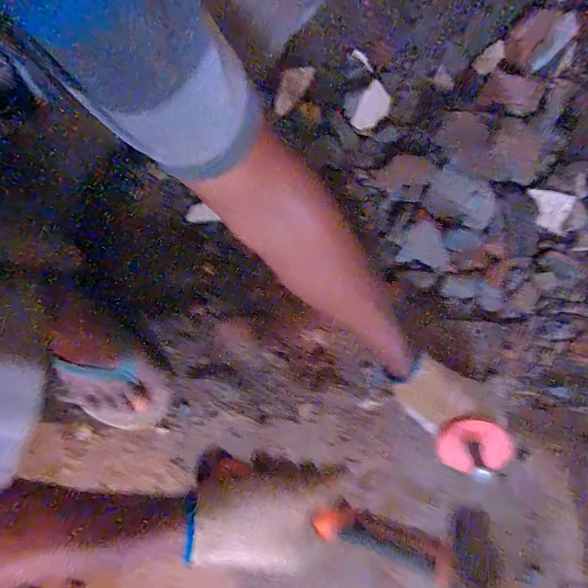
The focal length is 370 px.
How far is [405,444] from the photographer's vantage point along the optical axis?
0.501m

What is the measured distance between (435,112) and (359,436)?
1.671 ft

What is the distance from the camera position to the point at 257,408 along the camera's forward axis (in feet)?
1.774

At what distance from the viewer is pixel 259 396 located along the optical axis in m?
0.544

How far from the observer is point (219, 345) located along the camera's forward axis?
0.555m

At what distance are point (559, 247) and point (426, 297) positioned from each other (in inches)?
7.85

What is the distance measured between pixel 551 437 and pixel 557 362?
0.348 feet

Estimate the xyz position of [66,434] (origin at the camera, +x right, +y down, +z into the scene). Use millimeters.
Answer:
(-311, 193, 532)

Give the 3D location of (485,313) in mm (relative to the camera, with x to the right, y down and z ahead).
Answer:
(287, 29, 531)

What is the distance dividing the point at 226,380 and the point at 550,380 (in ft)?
1.545

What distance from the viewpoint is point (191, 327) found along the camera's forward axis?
55.1 cm

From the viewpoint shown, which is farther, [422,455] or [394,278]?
[394,278]

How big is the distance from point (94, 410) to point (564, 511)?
632 mm

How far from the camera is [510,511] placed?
1.520ft

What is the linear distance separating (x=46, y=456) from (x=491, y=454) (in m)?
0.558

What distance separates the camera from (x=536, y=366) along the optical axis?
0.513 meters

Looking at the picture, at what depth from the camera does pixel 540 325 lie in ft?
1.707

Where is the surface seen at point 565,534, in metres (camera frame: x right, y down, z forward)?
(0.348, 0.307, 0.453)

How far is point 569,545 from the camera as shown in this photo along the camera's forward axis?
448mm
